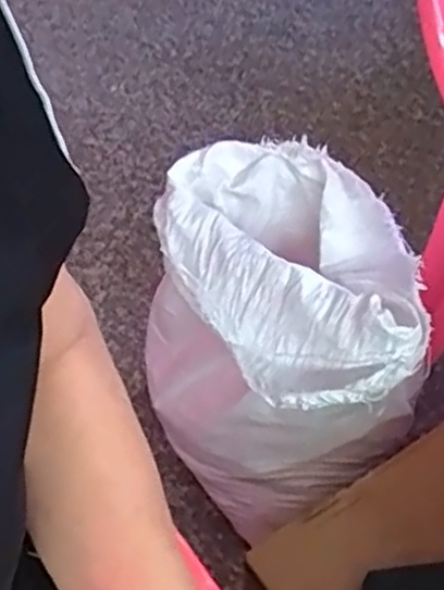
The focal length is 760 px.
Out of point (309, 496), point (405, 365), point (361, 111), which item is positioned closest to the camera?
point (405, 365)

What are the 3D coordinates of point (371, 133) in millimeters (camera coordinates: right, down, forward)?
(281, -304, 1425)

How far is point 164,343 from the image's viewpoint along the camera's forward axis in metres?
0.936

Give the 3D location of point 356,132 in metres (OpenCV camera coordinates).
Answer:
(0.252, -0.306, 1.428)

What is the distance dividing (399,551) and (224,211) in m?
0.398

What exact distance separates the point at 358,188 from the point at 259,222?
118 millimetres

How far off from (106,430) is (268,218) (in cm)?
51.7

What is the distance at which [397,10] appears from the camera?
5.672 ft

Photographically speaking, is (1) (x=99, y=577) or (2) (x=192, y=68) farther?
(2) (x=192, y=68)

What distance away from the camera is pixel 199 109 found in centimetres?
147.3

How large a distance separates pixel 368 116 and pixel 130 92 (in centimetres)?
48.0

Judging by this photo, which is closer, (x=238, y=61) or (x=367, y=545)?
(x=367, y=545)

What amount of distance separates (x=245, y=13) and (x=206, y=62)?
0.163 m

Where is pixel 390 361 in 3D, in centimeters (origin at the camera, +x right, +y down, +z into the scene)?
(15.9, 6.3, 72.0)

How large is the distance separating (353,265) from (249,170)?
0.157 meters

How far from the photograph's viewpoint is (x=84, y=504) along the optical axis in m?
0.368

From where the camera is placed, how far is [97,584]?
0.357 m

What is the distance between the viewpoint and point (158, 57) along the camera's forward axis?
1.600 metres

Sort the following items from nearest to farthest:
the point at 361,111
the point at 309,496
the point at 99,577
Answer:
the point at 99,577, the point at 309,496, the point at 361,111

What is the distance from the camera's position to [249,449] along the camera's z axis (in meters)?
0.867

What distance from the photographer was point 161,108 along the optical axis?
150.3 cm

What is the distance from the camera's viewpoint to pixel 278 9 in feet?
5.614

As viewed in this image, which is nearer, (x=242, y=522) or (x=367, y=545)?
(x=367, y=545)
